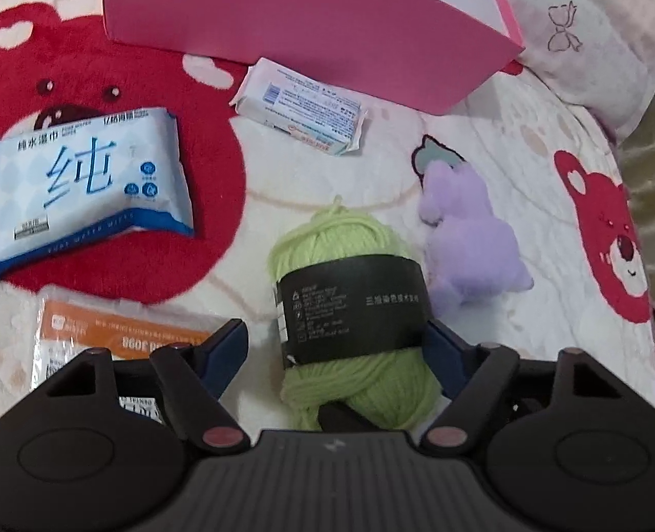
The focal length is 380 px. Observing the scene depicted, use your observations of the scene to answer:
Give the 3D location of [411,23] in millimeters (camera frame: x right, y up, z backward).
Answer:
(53, 152, -203)

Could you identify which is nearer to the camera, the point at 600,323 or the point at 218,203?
the point at 218,203

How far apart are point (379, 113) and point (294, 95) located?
8.1 cm

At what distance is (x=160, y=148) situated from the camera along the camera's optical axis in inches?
7.11

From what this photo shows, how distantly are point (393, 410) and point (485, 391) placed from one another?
0.082 metres

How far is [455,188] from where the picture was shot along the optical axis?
253 millimetres

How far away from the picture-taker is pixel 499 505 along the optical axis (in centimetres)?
4.5

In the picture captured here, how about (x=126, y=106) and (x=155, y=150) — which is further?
(x=126, y=106)

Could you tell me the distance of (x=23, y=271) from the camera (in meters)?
0.153

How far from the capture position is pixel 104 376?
78 millimetres

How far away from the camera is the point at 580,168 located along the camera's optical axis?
389mm

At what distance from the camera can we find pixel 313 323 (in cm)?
16.2

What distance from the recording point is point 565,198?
352mm

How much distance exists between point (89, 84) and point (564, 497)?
0.933 feet

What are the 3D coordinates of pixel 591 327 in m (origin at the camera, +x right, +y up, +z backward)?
(0.261, -0.067, -0.312)

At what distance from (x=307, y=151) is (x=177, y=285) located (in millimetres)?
122

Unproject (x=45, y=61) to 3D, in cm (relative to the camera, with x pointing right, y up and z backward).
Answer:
(-19.4, 13.4, -17.9)

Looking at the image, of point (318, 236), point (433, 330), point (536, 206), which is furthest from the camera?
point (536, 206)

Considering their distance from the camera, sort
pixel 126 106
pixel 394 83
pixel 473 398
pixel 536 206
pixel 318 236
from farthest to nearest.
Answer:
pixel 536 206 → pixel 394 83 → pixel 126 106 → pixel 318 236 → pixel 473 398

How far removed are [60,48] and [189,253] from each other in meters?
0.182

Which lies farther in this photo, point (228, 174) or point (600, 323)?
point (600, 323)

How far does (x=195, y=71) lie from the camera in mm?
227

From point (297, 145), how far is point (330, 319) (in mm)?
136
